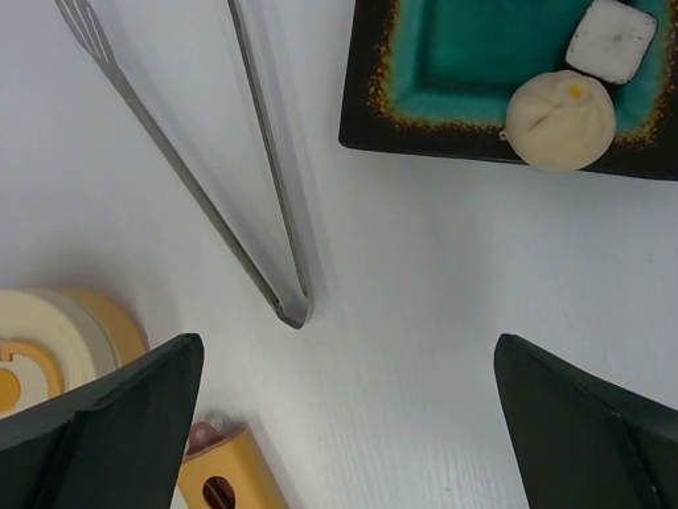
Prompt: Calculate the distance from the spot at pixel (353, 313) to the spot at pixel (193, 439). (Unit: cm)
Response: 13 cm

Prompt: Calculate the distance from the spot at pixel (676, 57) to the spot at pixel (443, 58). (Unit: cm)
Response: 13 cm

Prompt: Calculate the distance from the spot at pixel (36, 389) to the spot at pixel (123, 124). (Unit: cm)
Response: 18 cm

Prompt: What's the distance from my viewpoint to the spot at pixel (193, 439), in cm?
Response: 33 cm

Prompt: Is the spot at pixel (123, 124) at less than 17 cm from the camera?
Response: no

